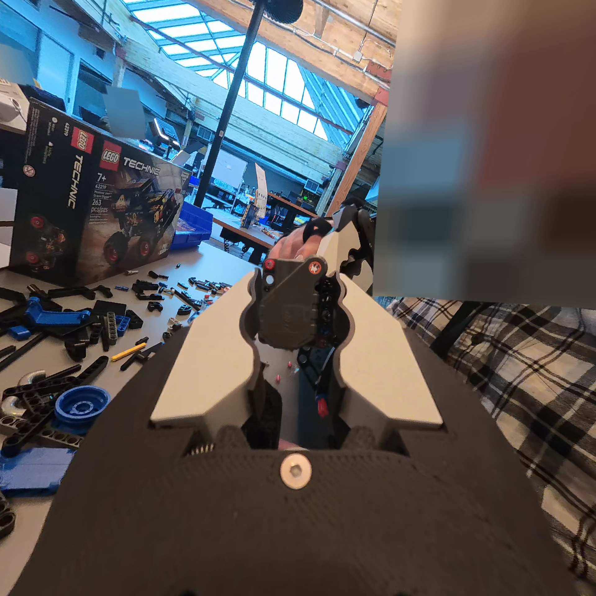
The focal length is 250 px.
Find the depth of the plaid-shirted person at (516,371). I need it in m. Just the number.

0.222

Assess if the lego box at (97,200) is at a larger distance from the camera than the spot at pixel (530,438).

yep

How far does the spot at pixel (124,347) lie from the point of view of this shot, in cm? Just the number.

26.9

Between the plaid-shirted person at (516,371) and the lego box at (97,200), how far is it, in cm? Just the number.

47.3

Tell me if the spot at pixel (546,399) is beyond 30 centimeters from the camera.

nope

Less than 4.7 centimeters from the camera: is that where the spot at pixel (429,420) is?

nope

